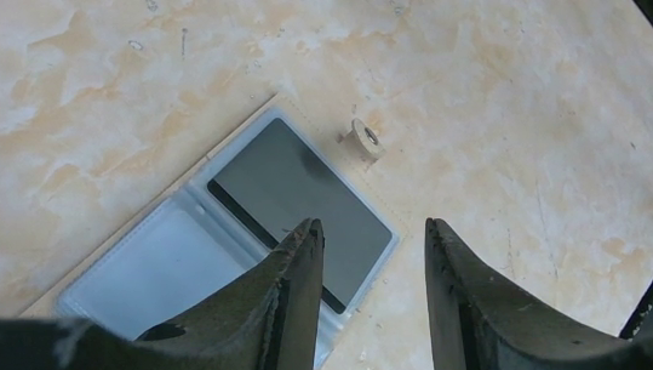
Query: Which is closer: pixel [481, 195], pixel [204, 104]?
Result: pixel [204, 104]
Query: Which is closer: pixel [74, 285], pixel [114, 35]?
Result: pixel [74, 285]
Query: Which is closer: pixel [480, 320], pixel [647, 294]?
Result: pixel [480, 320]
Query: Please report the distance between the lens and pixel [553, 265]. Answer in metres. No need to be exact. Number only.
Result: 0.33
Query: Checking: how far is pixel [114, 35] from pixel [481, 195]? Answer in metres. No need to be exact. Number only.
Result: 0.22
